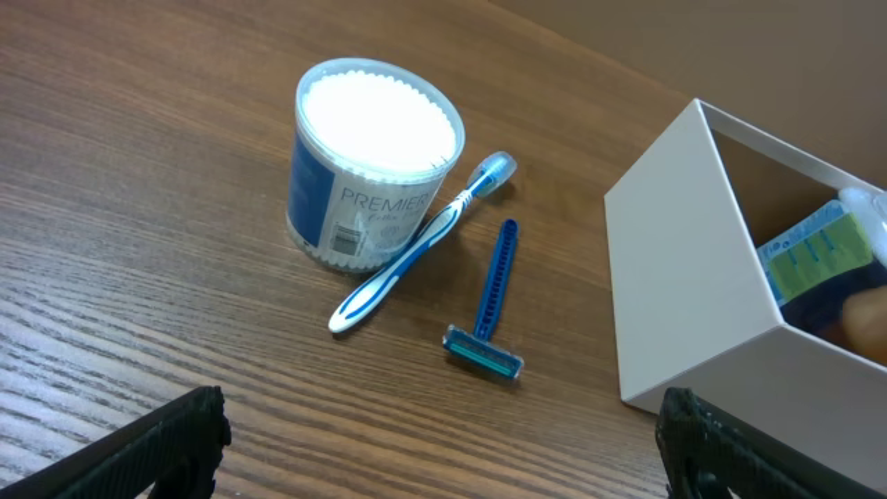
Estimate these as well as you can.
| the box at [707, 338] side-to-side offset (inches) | right 5 |
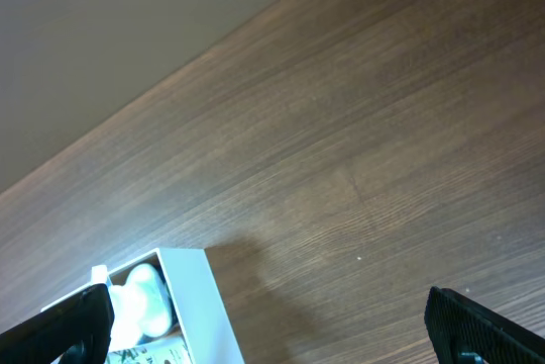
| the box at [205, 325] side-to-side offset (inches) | left 3 |
